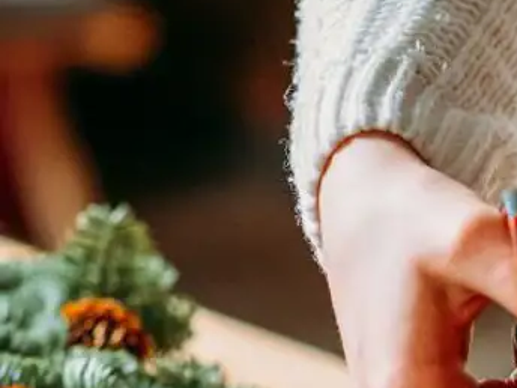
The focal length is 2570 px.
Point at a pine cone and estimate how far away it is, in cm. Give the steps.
Position in the image: (105, 327)
Edges: (62, 312), (154, 343)
Size in pixels = √((154 − 62)² + (343 − 312)²) = 97 px
Physical size ≈ 4.6 cm
Depth = focal length × physical size / size in pixels = 2570 × 4.6 / 97 = 121.9 cm
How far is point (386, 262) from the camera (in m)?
0.851
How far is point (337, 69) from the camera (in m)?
0.933
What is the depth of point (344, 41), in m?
0.944
